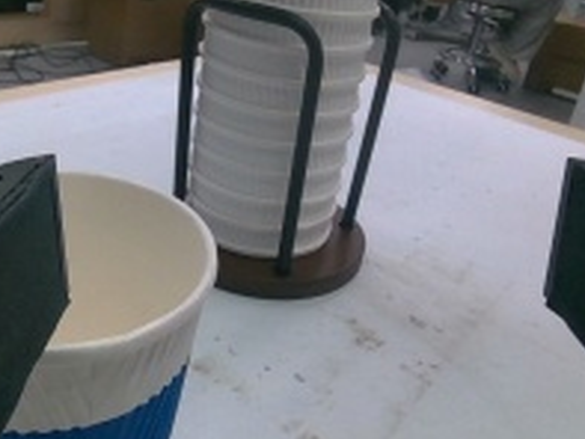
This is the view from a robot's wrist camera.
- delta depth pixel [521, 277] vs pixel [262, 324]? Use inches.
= 3.0
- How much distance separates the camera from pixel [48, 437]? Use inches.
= 5.1
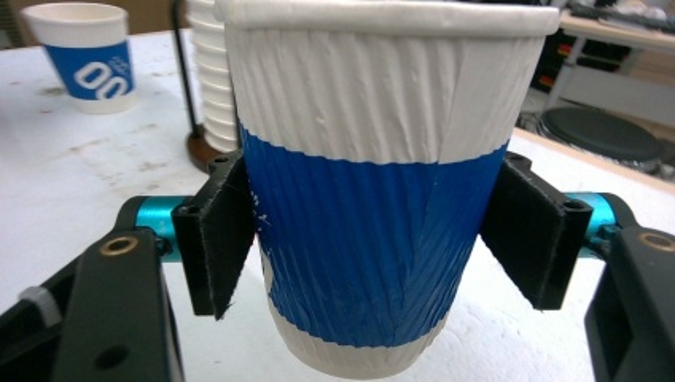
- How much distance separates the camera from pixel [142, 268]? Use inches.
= 2.3
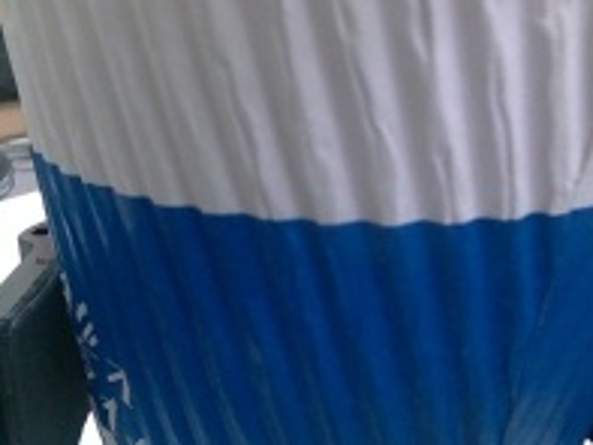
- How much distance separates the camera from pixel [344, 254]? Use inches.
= 2.0
